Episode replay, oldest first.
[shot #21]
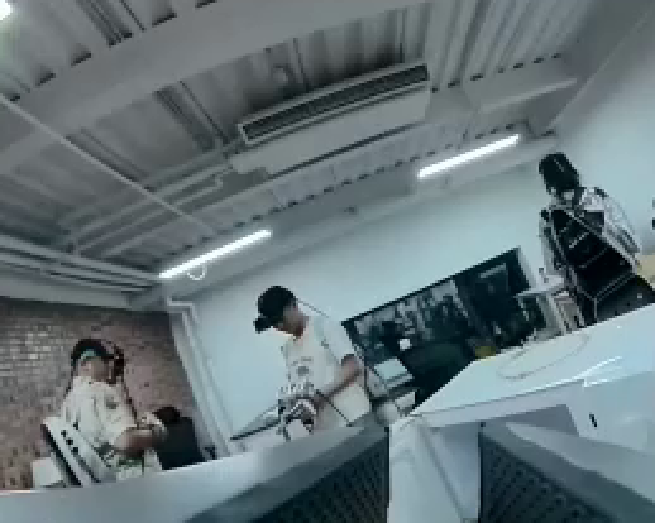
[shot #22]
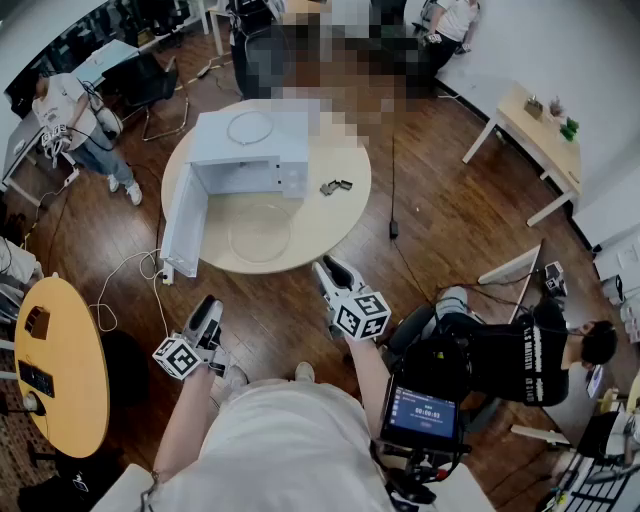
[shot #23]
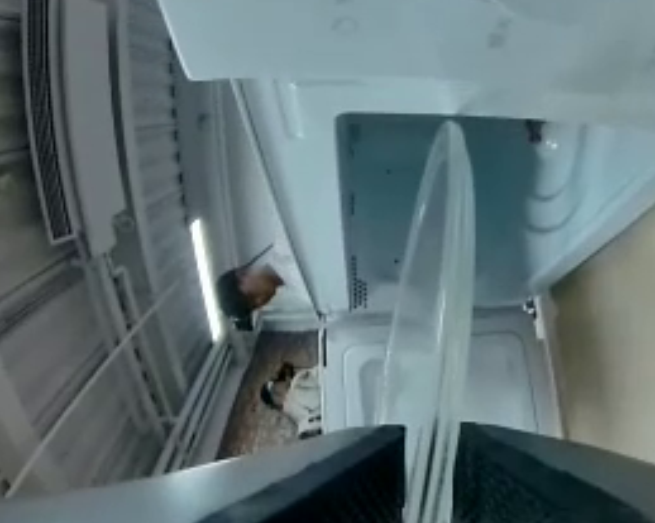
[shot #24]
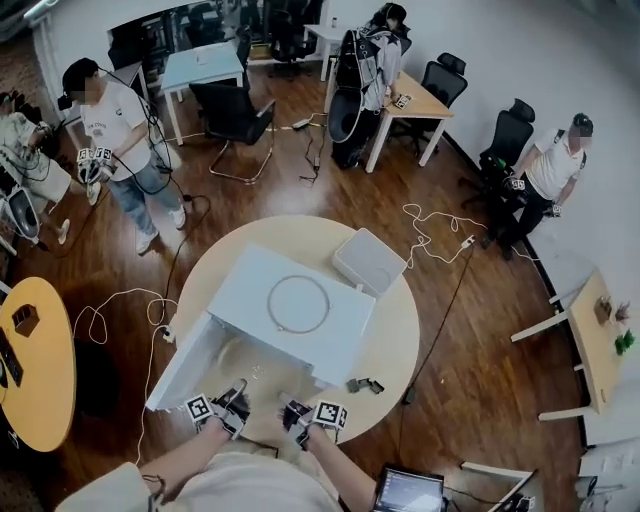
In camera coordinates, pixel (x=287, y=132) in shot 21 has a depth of 281 cm.
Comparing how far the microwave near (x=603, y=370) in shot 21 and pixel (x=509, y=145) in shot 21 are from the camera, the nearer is the microwave near (x=603, y=370) in shot 21.
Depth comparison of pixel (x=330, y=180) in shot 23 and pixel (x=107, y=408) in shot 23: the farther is pixel (x=107, y=408) in shot 23.
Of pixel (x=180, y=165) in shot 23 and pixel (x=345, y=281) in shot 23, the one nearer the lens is pixel (x=345, y=281) in shot 23.
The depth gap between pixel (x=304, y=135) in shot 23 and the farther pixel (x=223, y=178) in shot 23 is 394 cm.
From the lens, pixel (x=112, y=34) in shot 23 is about 252 cm away.
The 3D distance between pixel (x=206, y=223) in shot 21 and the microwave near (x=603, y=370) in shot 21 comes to 413 cm.
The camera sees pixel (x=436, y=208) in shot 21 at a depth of 443 cm.
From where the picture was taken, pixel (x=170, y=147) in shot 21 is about 301 cm away.
